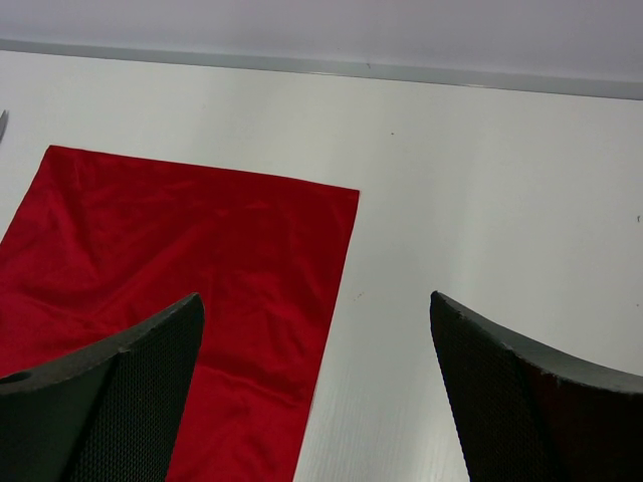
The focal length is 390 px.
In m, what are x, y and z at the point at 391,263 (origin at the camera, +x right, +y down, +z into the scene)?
(0.077, 0.023, 0.425)

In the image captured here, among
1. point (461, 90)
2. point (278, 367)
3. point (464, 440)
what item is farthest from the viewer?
point (461, 90)

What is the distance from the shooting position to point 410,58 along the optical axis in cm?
49.0

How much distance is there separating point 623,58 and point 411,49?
225 mm

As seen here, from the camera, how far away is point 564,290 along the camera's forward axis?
38.4 centimetres

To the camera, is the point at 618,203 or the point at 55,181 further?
the point at 55,181

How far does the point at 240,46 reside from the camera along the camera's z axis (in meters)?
0.546

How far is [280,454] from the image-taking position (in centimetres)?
38.7

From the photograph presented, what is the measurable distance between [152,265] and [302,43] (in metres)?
0.343

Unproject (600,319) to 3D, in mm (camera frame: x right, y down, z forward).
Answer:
(267, 74, 370)

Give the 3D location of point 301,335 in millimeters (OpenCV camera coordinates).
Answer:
(-19, 100, 419)

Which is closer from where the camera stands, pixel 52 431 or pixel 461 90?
pixel 52 431

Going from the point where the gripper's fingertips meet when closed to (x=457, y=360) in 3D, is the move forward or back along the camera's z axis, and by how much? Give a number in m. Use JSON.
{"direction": "back", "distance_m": 0.032}

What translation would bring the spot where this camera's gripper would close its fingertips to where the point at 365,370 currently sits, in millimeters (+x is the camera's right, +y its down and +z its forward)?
(48, 109, 248)

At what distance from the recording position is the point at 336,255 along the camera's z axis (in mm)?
439

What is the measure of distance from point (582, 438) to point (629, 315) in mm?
396

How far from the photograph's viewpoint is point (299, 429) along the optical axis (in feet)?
1.284

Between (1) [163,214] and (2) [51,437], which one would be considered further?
(1) [163,214]

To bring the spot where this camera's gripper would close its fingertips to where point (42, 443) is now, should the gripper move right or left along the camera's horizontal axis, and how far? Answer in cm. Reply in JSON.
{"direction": "left", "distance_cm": 4.3}

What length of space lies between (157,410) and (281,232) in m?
0.358

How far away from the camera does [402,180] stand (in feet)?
1.482

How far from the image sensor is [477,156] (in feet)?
1.453

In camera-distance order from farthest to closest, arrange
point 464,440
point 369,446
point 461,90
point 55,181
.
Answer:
point 55,181 → point 461,90 → point 369,446 → point 464,440

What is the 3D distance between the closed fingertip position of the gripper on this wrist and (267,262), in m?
0.307

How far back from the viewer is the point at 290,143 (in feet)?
1.624

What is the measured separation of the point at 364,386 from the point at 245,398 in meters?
0.125

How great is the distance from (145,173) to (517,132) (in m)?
0.467
